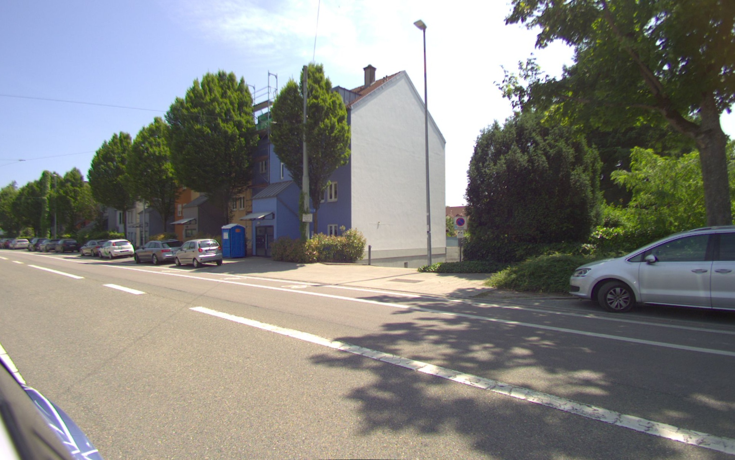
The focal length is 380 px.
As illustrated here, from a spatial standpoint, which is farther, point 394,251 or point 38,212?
point 38,212

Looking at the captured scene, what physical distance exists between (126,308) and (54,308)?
1.60 m

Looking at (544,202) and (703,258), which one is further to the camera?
(544,202)

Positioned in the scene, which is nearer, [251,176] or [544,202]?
[544,202]

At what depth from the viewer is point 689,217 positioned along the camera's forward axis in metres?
13.4

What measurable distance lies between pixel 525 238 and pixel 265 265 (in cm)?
1324

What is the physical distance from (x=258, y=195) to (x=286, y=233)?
3.84m

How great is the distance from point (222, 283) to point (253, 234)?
14.1 metres

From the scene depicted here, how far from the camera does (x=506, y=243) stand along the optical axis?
1562cm

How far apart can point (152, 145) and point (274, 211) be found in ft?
58.3

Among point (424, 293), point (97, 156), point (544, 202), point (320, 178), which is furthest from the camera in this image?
point (97, 156)

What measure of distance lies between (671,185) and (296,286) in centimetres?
1285

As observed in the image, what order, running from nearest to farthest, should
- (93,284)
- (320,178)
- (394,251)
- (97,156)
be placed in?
(93,284), (320,178), (394,251), (97,156)

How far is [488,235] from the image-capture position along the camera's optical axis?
16033mm

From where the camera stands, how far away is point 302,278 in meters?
15.4

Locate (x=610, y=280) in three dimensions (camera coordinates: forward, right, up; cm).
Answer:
(810, 527, -106)

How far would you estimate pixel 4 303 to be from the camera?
8.78 meters

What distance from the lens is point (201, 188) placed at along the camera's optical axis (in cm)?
2713

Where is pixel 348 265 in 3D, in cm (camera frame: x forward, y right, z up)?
(2137, -75, -201)

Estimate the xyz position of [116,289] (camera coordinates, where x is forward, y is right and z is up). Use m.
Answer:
(10.62, -6.84, -1.65)

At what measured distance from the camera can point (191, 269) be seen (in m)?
20.8

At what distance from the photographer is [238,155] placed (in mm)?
26906

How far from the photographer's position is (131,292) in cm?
1009
